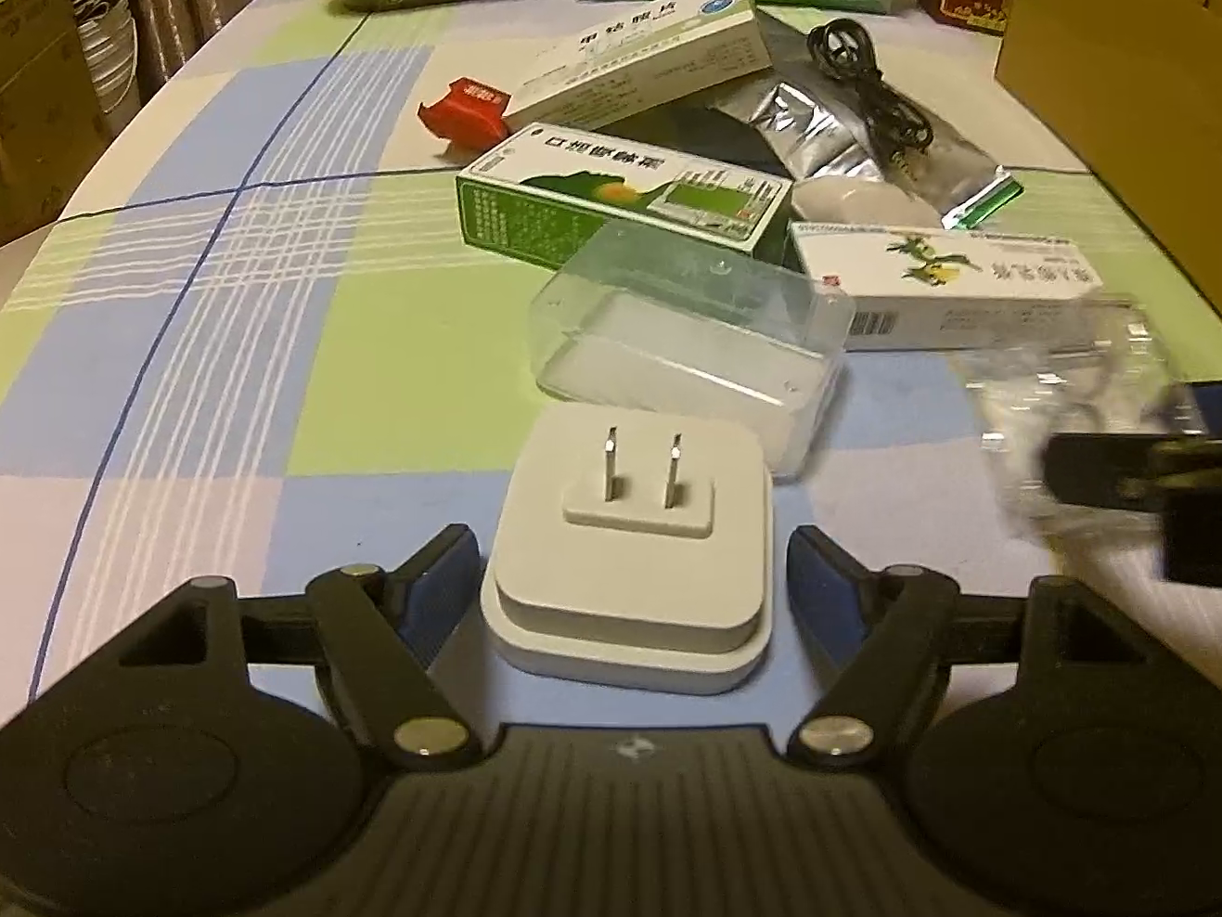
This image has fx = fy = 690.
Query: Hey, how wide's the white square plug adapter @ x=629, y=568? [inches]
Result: Approximately 2.3 inches.
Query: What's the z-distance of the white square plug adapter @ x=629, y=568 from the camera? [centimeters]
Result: It's 13.3 centimeters away.
